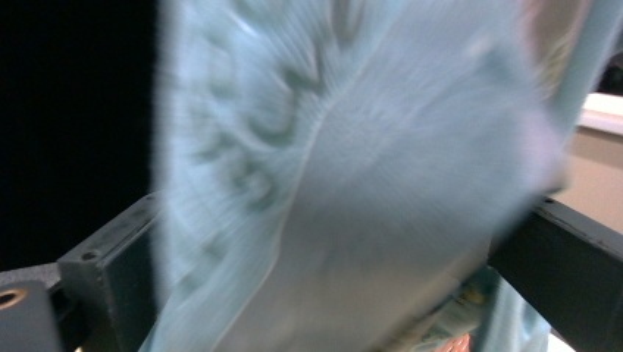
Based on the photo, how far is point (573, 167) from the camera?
1.27 m

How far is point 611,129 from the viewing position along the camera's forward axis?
3.717 feet

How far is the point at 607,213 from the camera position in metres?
1.20

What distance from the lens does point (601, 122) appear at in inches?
45.51

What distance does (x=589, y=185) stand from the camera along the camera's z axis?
1.24m

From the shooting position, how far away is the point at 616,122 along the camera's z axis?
3.672 feet
